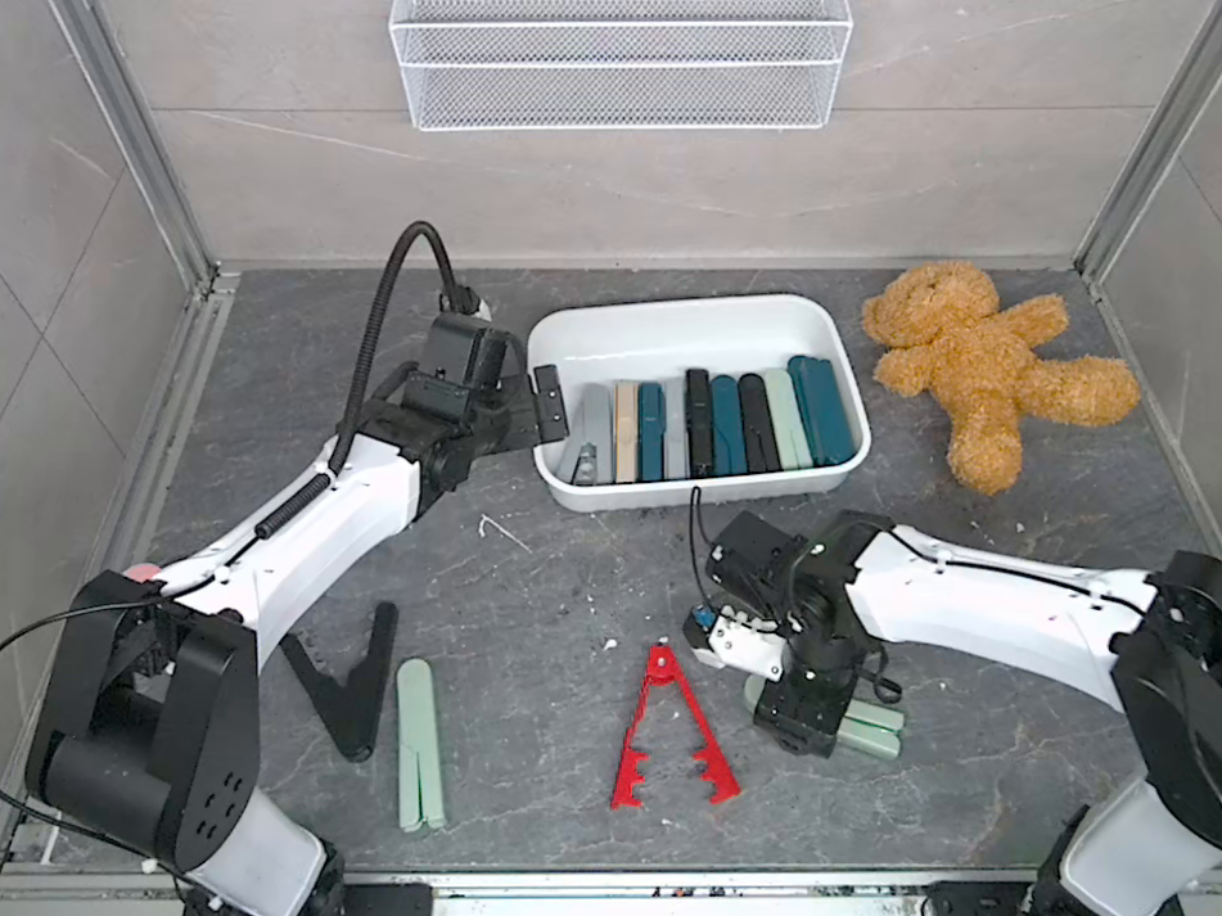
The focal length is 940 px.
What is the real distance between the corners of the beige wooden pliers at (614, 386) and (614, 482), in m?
0.11
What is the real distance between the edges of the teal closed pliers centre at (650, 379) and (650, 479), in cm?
12.1
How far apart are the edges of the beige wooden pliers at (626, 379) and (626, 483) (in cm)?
12.4
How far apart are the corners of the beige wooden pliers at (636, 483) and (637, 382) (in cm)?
12.1
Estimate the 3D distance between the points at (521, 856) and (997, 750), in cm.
43.7
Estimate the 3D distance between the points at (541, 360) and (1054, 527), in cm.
59.1
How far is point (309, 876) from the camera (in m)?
0.64
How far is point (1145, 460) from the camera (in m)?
1.06
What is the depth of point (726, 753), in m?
0.84
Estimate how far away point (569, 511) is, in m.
0.99
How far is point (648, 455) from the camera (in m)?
1.01
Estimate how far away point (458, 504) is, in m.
1.01
